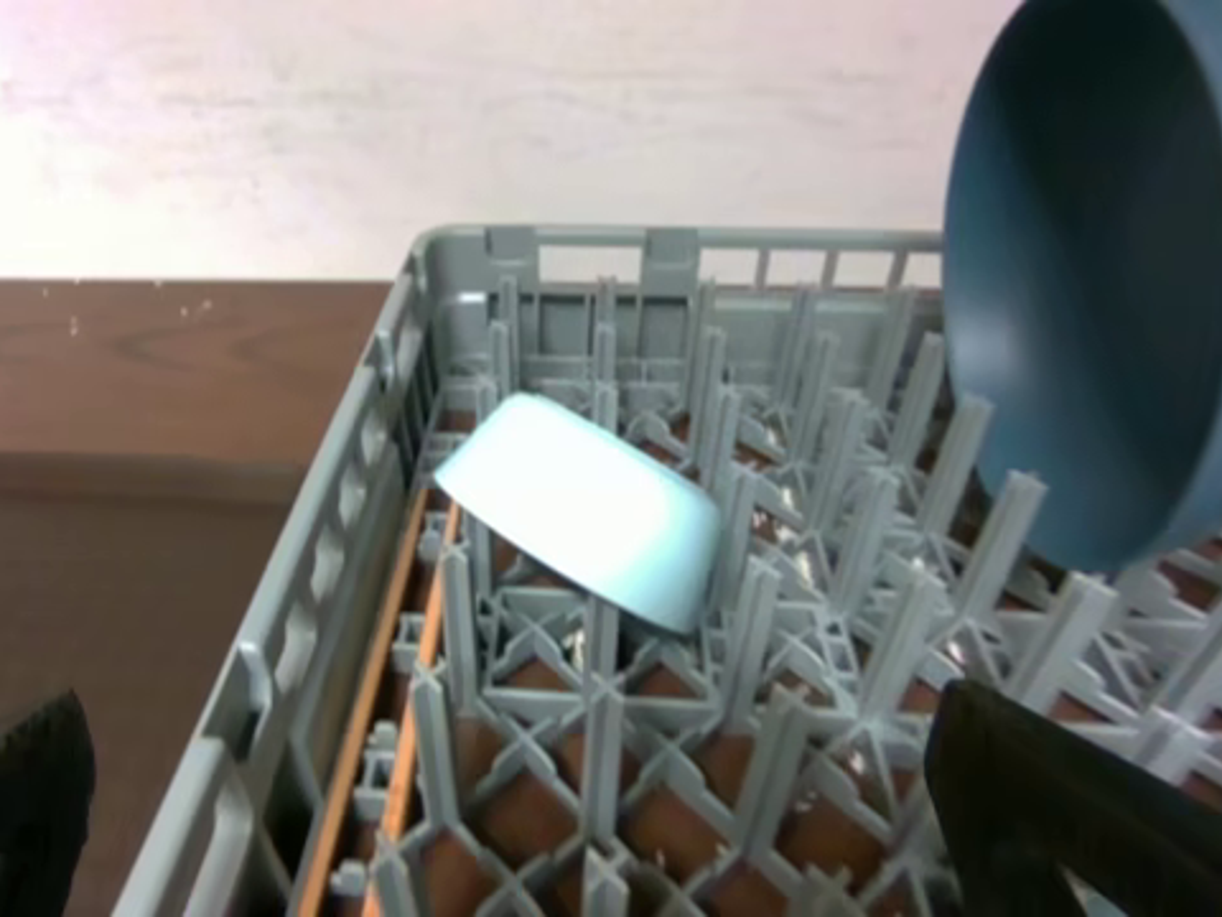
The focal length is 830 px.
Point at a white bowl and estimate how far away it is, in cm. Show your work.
Position in the image: (553, 482)
Edges: (471, 435), (707, 576)
Size in the image = sqrt((707 - 471)**2 + (576 - 435)**2) = 275 px
True size ~ 10.0 cm
Depth = focal length * true size / size in the image = 830 * 10.0 / 275 = 30.2 cm
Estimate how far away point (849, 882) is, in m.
0.274
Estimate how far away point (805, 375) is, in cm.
43.3
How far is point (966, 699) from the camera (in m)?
0.089
